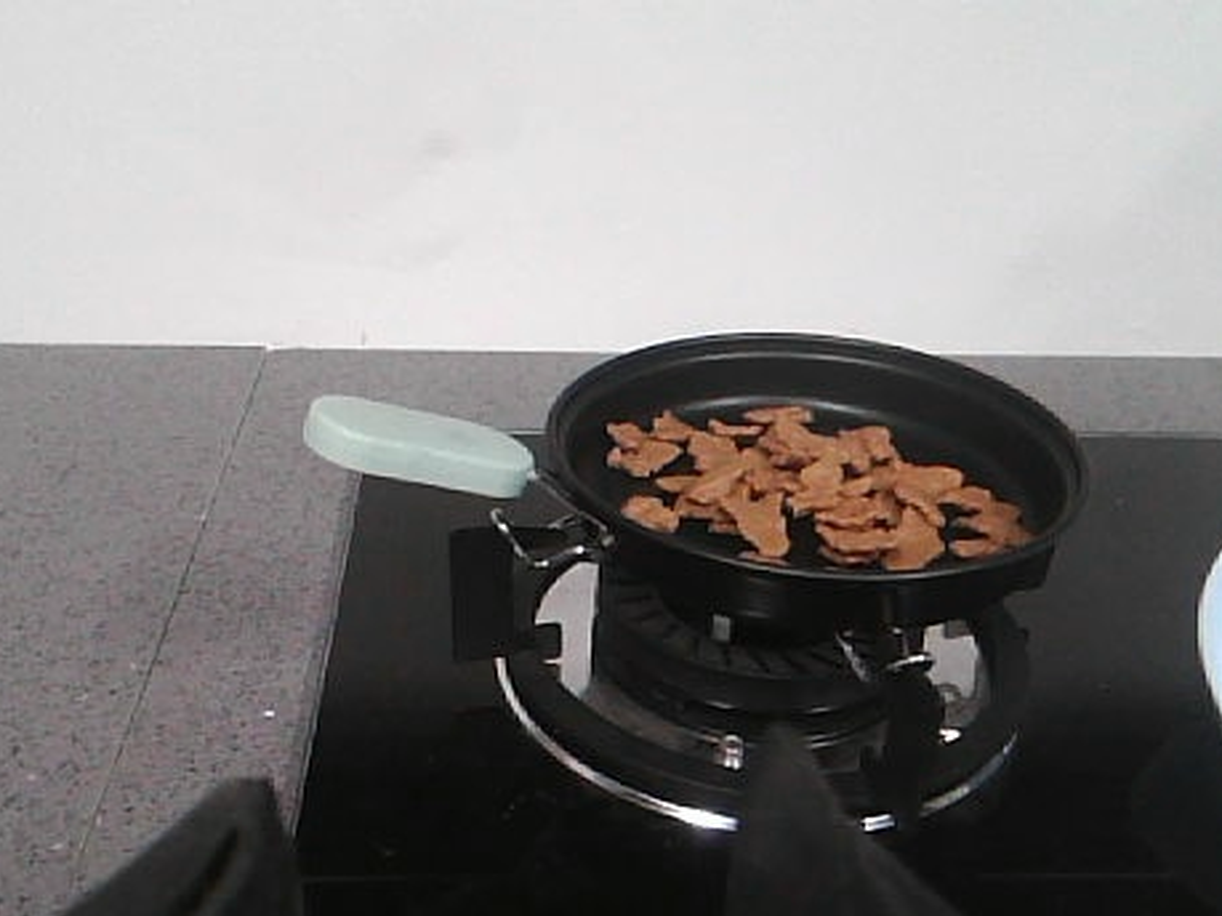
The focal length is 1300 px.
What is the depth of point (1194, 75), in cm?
60.7
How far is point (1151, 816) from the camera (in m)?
0.39
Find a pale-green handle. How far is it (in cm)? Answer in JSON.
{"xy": [371, 438], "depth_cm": 33.8}
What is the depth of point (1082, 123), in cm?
61.9
